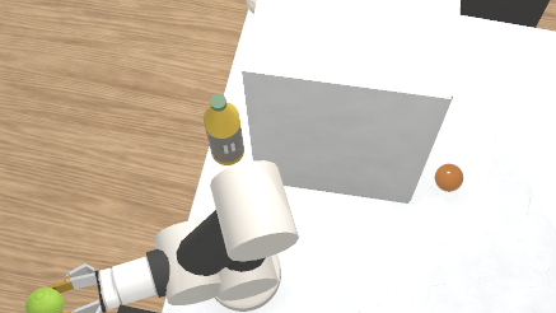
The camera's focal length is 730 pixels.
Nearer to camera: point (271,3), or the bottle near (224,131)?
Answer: point (271,3)
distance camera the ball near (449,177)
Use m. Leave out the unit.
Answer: 1.43
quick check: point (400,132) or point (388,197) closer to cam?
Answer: point (400,132)
